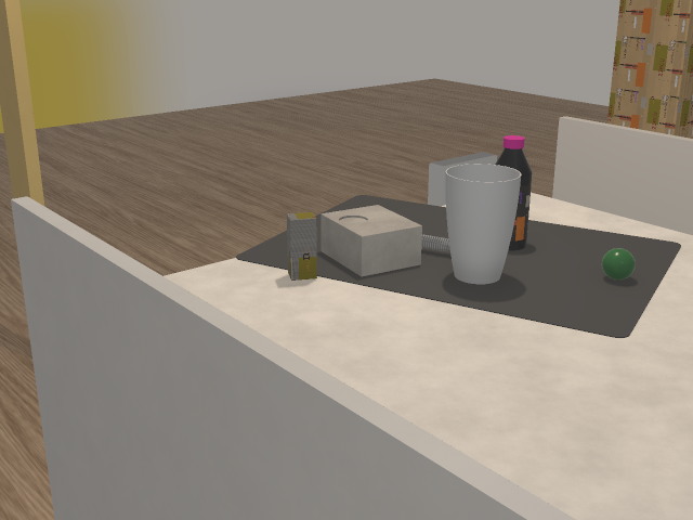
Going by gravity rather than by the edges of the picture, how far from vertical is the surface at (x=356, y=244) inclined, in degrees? 0°
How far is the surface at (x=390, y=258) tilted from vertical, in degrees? 0°
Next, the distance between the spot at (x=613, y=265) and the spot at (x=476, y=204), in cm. 21 cm
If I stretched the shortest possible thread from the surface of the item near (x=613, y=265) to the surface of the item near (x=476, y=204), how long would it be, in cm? 13 cm
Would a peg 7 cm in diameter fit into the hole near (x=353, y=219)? No
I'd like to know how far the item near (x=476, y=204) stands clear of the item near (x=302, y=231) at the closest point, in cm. 17 cm
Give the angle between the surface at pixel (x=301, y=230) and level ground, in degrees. 90°
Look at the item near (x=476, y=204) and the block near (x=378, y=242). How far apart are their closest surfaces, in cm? 4 cm
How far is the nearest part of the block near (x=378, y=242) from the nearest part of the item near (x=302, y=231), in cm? 5 cm
